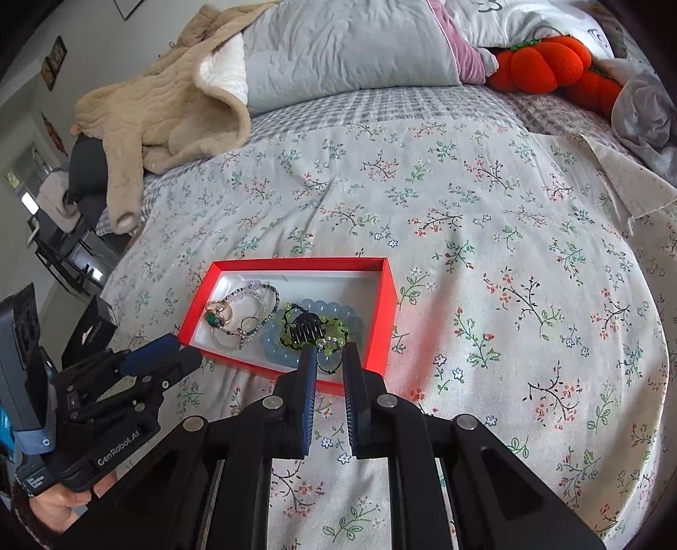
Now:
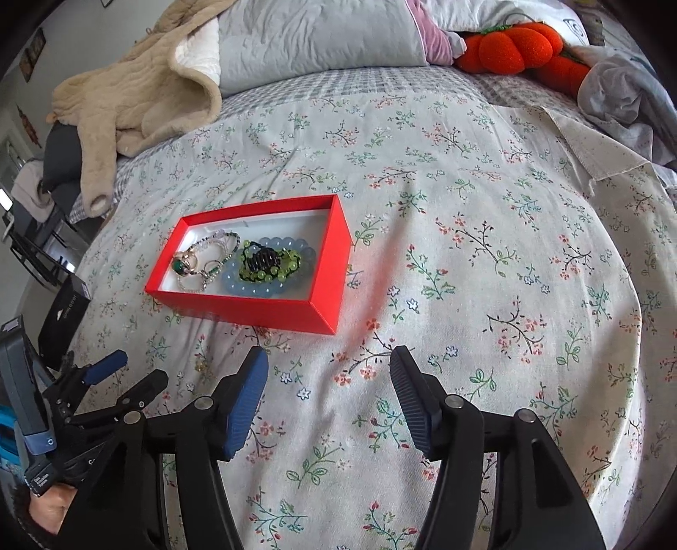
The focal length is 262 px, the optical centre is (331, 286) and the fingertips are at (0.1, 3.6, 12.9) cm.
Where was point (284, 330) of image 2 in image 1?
[326, 393]
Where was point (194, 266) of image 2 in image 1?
[229, 318]
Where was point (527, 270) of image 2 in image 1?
[569, 331]
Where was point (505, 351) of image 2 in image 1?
[541, 419]
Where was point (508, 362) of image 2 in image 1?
[543, 430]
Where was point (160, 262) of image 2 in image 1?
[193, 310]
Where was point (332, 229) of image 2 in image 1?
[383, 298]
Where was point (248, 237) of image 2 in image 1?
[288, 296]
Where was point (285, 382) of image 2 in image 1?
[326, 447]
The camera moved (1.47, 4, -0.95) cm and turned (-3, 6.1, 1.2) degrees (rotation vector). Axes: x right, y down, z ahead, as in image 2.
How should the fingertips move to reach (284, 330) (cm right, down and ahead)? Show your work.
Match in image 1: (326, 393)
Lens distortion: too large to triangulate
Depth by eye ≈ 21.1 cm
Right of the camera = (x - centre x) × depth / focal length = (284 - 331) × 21.1 / 262 = -3.8 cm
Down from the camera = (y - centre y) × depth / focal length = (330 - 286) × 21.1 / 262 = 3.5 cm
Offset = (right, down, depth) - fingertips = (-3.8, 3.5, 21.1) - (0.1, 3.6, 12.9) = (-3.9, -0.1, 8.2) cm
If I closed now, would that point be between the fingertips? no
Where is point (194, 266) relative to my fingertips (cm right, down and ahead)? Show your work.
Match in image 1: (229, 318)
Lens distortion: too large to triangulate
Depth by eye ≈ 23.0 cm
Right of the camera ≈ -13.3 cm
Down from the camera ≈ -2.0 cm
Offset = (right, down, depth) - fingertips = (-13.3, -2.0, 23.0) - (0.1, 3.6, 12.9) = (-13.4, -5.6, 10.1) cm
If I closed now, would that point be between the fingertips? no
